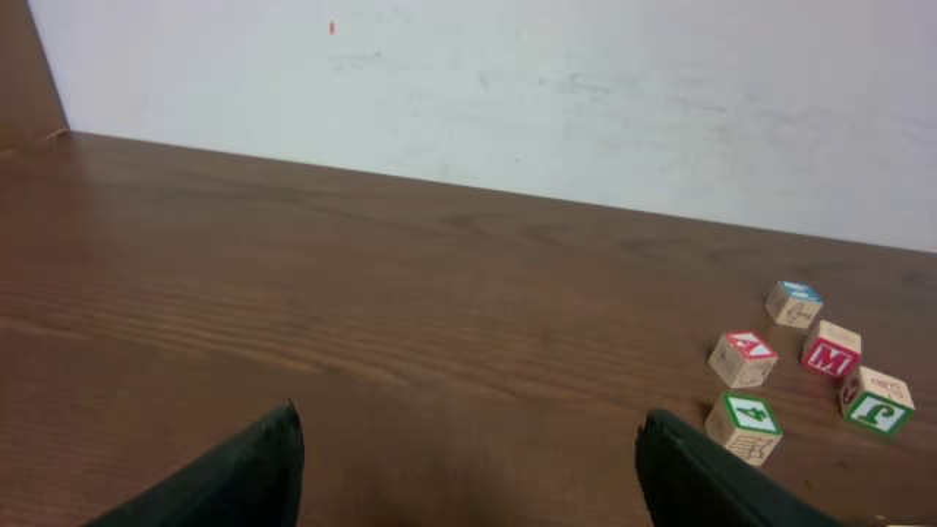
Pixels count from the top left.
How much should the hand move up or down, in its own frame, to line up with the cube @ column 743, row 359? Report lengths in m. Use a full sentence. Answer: The gripper's vertical error to the cube @ column 743, row 359, expressed in its own frame, is 0.139 metres down.
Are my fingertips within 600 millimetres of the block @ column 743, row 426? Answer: yes
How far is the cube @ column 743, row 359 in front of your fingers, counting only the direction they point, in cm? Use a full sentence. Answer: The gripper's remaining advance to be level with the cube @ column 743, row 359 is 20.6 centimetres.
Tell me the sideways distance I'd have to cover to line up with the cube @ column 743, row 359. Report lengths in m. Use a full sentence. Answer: The side-to-side move that centers the gripper on the cube @ column 743, row 359 is 0.196 metres right.
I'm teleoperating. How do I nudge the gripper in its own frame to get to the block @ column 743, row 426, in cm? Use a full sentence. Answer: In the end effector's own frame, reaching the block @ column 743, row 426 takes a move of 16.4 centimetres right, 14.0 centimetres down and 14.1 centimetres forward.
